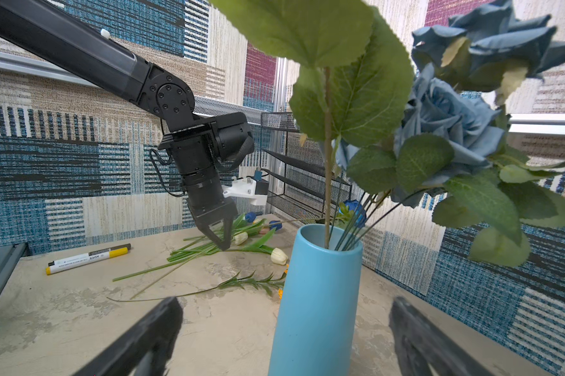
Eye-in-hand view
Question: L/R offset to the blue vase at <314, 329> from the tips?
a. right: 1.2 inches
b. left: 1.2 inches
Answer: a

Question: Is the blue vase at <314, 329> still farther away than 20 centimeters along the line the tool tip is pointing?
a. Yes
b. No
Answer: b

